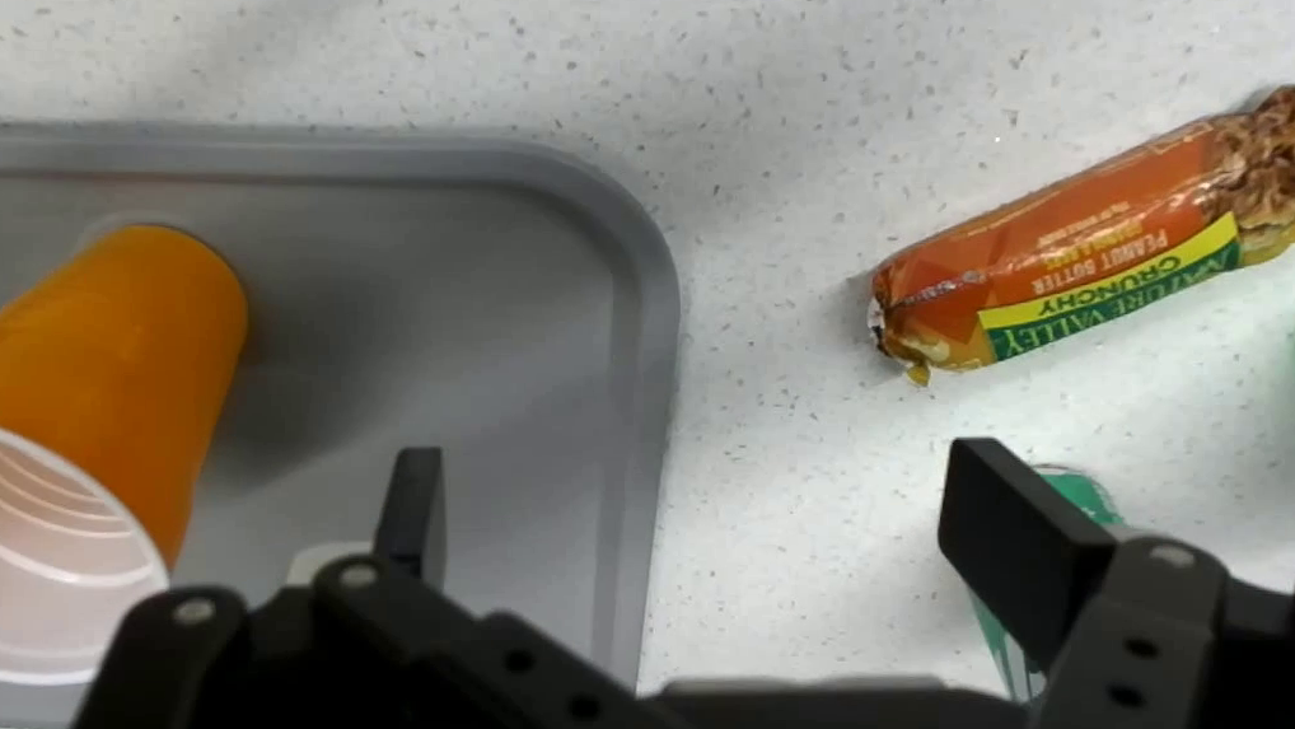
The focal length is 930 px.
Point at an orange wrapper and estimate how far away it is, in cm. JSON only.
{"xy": [1078, 233], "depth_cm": 25.7}
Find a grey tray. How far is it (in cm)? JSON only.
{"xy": [461, 311], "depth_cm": 31.1}
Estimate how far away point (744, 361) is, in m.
0.319
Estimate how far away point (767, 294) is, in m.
0.302
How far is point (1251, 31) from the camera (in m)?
0.246
